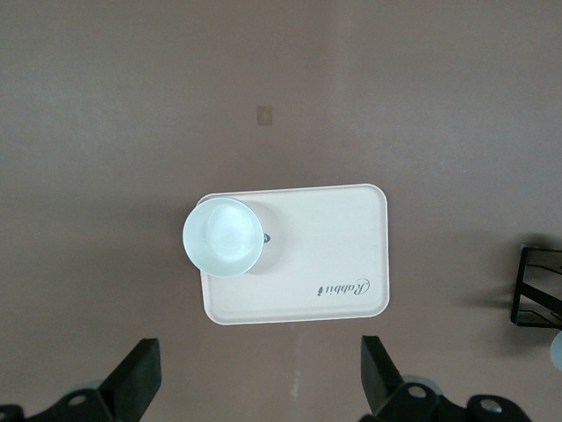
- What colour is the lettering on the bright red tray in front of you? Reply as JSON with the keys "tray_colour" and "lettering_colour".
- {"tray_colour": "white, not red", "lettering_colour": "dark grey or black"}
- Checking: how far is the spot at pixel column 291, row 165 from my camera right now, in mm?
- Somewhere near 540 millimetres.
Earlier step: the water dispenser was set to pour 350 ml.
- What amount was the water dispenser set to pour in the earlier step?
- 350 ml
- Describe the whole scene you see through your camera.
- A white rectangular tray with rounded corners and dark lettering lies on a plain brownish-grey surface, with a pale round cup or bowl at its left end. A black frame-like object and part of a pale round item are cut off at the right edge. Two dark gripper fingers reach in from the bottom of the view.
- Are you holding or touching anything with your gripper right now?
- No, the gripper is open and does not appear to be holding or touching anything.
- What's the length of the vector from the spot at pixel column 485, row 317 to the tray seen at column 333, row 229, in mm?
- About 299 millimetres, straight-line.
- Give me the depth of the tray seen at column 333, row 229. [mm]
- Roughly 550 millimetres from the viewpoint.
